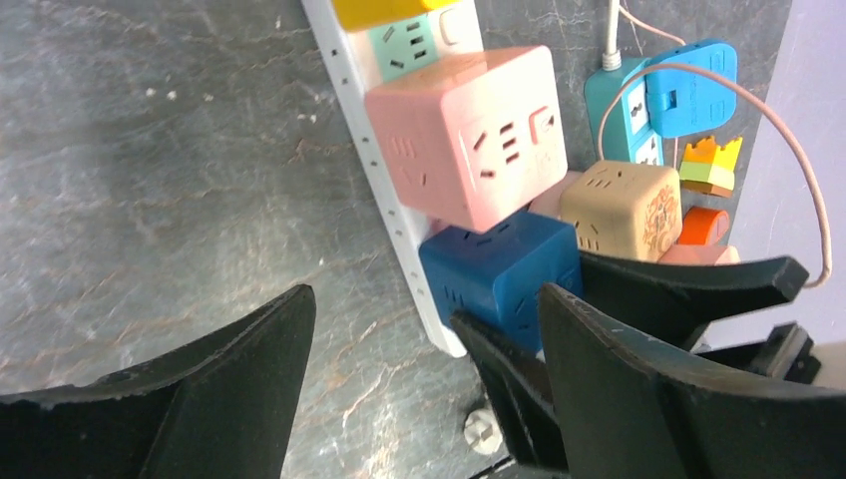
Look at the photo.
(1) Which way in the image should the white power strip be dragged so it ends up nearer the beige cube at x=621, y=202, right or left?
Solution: right
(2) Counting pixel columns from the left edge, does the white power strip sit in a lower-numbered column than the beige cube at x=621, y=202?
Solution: yes
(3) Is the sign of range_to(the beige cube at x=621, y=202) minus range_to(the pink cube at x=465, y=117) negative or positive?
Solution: positive
